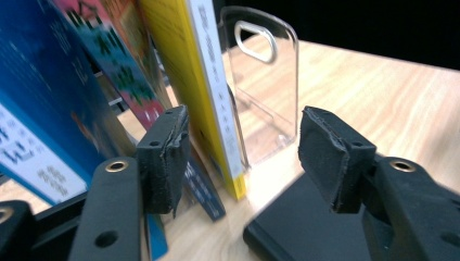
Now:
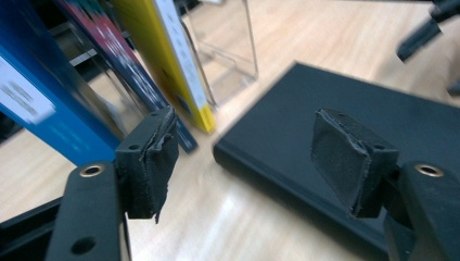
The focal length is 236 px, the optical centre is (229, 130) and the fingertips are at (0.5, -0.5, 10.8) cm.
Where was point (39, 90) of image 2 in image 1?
[72, 170]
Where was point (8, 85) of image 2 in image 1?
[45, 170]
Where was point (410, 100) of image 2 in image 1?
out of view
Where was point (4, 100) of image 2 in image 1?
[40, 184]
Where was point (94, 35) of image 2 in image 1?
[141, 118]
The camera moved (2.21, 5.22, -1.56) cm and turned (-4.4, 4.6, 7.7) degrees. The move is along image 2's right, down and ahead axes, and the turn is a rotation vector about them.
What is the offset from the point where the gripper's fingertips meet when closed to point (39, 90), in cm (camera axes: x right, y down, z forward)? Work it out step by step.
Same point in image 1: (72, 170)
Lens distortion: small
Without the rotation = (72, 170) rotated by (4.4, -4.6, -7.7) degrees = (52, 176)
Shift in y = 176 − 90 = 86 px
Pixels from centre = 176 − 130 = 46 px
Depth = (focal length × move down − pixels from centre × move ahead) / shift = (236 × 5.22 − 46 × (-1.56)) / 86 = (1231.92 − (-71.76)) / 86 = 1303.68 / 86 = 15.2 cm
Right of the camera = (x − centre x) × depth / focal length = (39 − 229) × 15.2 / 236 = -12.2 cm
Down from the camera = (y − centre y) × depth / focal length = (90 − 130) × 15.2 / 236 = -2.6 cm
From the fingertips = (right, down, depth) − fingertips = (-12.2, -2.6, 15.2) − (0.5, -0.5, 10.8) = (-12.7, -2.1, 4.4) cm
If I closed now, would that point be between the fingertips? no
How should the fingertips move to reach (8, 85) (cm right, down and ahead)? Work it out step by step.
Same point in image 1: (45, 170)
Lens distortion: small
Without the rotation = (45, 170) rotated by (4.4, -4.6, -7.7) degrees = (22, 180)
Shift in y = 180 − 85 = 95 px
Pixels from centre = 180 − 130 = 50 px
Depth = (focal length × move down − pixels from centre × move ahead) / shift = (236 × 5.22 − 50 × (-1.56)) / 95 = (1231.92 − (-78)) / 95 = 1309.92 / 95 = 13.8 cm
Right of the camera ≈ -13.1 cm
Down from the camera ≈ -2.7 cm
From the fingertips = (right, down, depth) − fingertips = (-13.1, -2.7, 13.8) − (0.5, -0.5, 10.8) = (-13.6, -2.2, 3.0) cm
If I closed now, would that point be between the fingertips? no
